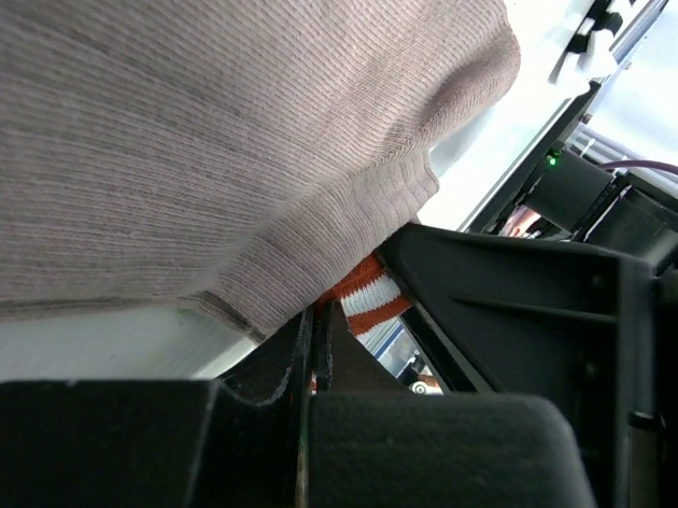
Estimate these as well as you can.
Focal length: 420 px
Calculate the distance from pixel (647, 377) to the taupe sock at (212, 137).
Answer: about 132 mm
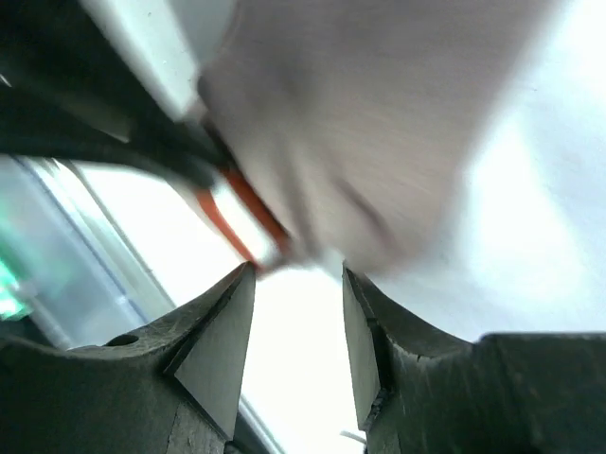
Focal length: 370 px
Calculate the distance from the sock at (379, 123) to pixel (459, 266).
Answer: about 56 mm
